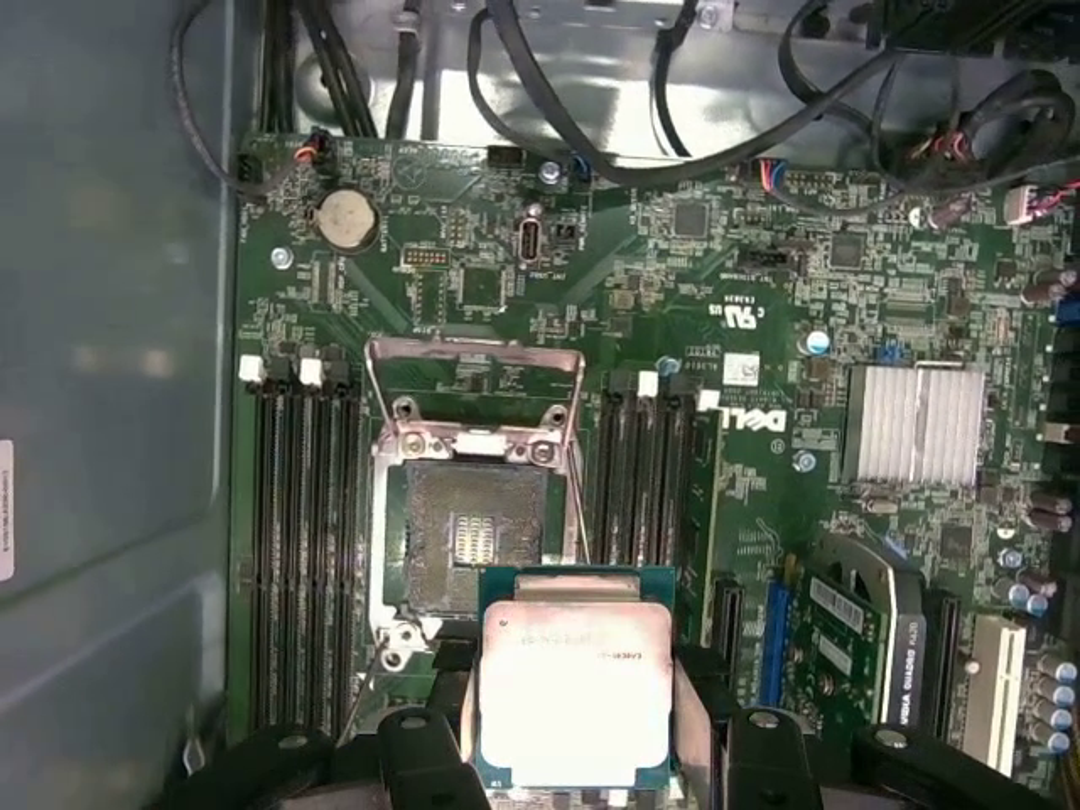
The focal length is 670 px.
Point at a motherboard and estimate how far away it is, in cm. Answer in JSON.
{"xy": [760, 397], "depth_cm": 24.8}
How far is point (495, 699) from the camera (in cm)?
14.3
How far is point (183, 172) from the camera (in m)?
0.206
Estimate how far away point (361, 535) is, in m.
0.247
